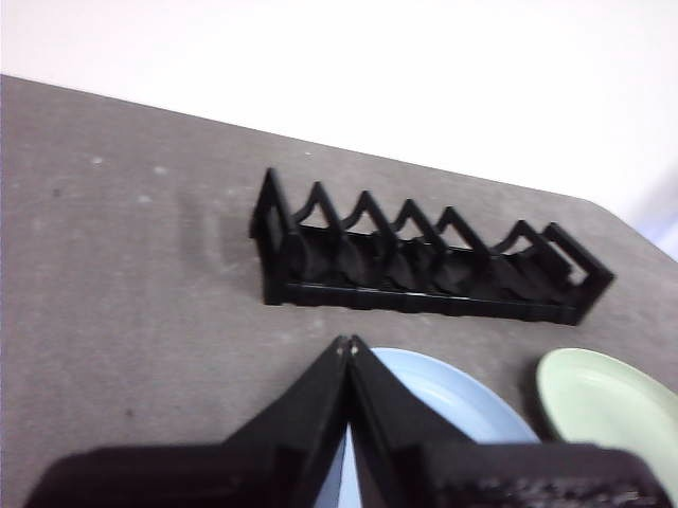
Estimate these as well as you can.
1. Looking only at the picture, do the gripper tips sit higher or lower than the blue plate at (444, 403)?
higher
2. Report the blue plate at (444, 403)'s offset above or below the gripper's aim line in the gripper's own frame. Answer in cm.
17.7 centimetres down
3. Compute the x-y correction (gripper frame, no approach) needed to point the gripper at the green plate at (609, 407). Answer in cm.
25.7 centimetres to the right; 23.5 centimetres down
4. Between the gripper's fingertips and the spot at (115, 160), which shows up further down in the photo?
the gripper's fingertips
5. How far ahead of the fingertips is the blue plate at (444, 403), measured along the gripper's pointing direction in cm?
about 20.7 centimetres
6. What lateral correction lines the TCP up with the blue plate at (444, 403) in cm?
7.8 centimetres to the right
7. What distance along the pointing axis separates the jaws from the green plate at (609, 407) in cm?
about 27.6 centimetres
